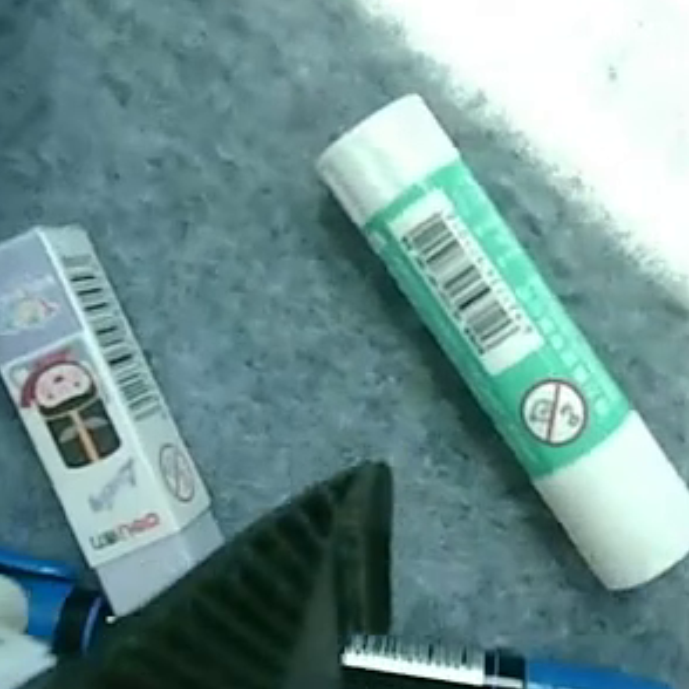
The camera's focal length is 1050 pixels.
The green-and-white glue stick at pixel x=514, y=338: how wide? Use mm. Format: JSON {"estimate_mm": 19}
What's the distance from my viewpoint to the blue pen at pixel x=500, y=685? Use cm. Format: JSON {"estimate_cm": 17.0}
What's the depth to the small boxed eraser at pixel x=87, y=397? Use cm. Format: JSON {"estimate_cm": 16.0}
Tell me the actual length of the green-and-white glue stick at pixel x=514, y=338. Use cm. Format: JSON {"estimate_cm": 8.2}
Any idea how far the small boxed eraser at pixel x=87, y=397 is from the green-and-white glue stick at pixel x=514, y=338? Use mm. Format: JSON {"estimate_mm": 65}
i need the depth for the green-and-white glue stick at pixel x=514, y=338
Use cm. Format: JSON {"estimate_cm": 15.7}
